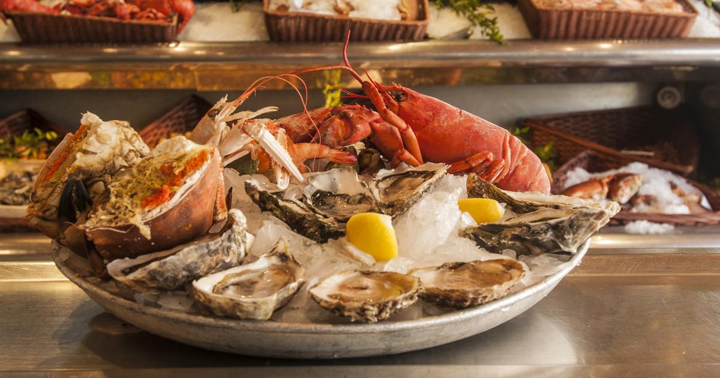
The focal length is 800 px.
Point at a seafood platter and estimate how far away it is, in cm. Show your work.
Pixel: (314, 227)
Edges: (24, 219), (599, 227)
Size in pixels = √((599 - 24)² + (227 - 219)²) = 575 px
Actual size ≈ 39.4 cm
Distance from the camera = focal length · actual size / size in pixels = 800 · 39.4 / 575 = 54.8 cm
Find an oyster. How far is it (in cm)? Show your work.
Pixel: (536, 220)
Edges: (461, 230), (605, 223)
Size in pixels = √((605 - 461)² + (230 - 223)²) = 144 px
Actual size ≈ 10.2 cm
Distance from the camera = focal length · actual size / size in pixels = 800 · 10.2 / 144 = 56.7 cm
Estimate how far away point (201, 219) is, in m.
0.530
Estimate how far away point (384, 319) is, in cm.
48.7
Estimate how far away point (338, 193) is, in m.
0.637
